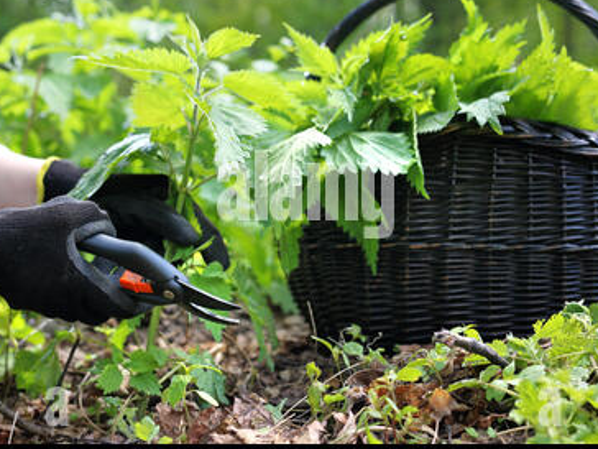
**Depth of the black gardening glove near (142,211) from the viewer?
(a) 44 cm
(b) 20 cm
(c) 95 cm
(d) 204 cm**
c

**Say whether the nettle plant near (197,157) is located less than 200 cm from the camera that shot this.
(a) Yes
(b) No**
a

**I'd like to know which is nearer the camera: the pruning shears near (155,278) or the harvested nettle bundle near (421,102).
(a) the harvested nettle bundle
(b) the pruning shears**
b

